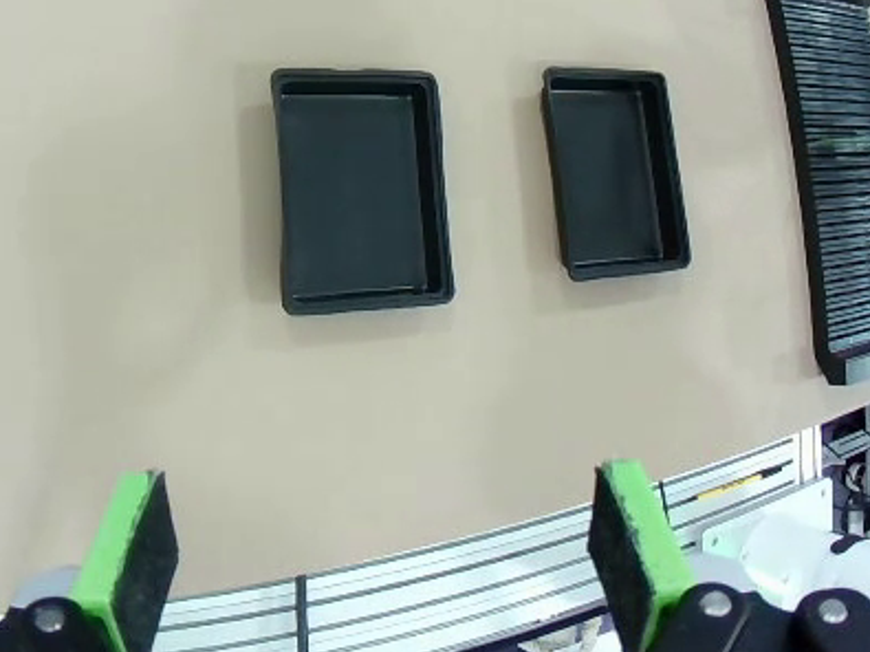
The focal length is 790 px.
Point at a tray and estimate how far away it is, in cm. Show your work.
Pixel: (360, 131)
Endpoints: (356, 72), (368, 309)
Span in pixels = √((368 − 356)² + (309 − 72)²) = 237 px
Real span ≈ 18.9 cm
Depth = focal length × real span ÷ span in pixels = 790 × 18.9 ÷ 237 = 63.0 cm
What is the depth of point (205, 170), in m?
0.608
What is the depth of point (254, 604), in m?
0.714
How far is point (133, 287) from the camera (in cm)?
58.2
